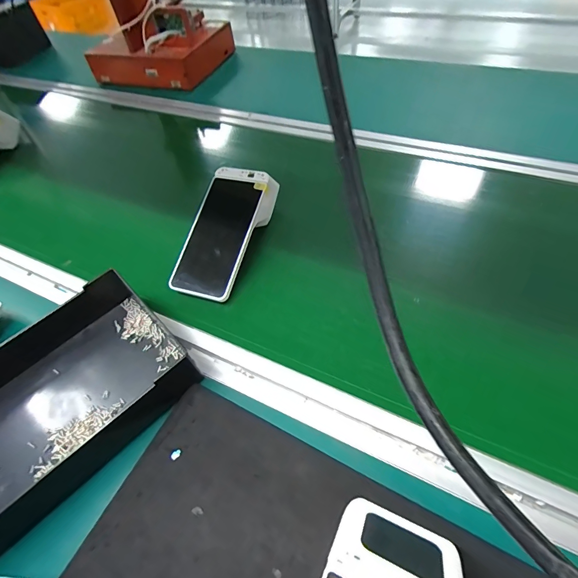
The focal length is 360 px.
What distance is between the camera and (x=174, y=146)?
94.2cm

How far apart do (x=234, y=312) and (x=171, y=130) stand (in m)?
0.682

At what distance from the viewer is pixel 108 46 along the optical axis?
32.61 inches

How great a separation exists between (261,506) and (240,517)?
1.9 cm

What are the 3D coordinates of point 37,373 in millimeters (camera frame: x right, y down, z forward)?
(-280, 94, 396)

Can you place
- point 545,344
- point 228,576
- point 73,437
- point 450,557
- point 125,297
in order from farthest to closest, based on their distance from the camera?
point 545,344, point 125,297, point 73,437, point 228,576, point 450,557

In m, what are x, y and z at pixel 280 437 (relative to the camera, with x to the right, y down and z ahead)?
(-0.008, 0.135, 0.324)

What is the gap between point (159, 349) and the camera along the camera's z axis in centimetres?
38.9

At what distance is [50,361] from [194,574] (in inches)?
10.79

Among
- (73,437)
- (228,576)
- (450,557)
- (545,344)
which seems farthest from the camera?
(545,344)

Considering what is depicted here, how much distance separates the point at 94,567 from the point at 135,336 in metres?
0.209

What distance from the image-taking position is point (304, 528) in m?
0.281

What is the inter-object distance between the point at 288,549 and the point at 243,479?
0.063 metres

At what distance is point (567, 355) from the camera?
129.7 cm

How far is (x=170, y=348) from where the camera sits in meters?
0.390

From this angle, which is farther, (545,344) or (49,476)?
(545,344)

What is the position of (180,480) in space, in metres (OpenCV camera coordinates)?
(-0.095, 0.168, 0.312)

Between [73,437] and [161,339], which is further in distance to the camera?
[161,339]

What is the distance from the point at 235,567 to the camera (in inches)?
10.73

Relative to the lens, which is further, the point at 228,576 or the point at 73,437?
the point at 73,437

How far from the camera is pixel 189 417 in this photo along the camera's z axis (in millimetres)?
341

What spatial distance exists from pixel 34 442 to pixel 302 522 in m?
0.265

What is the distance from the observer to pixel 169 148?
95.5cm
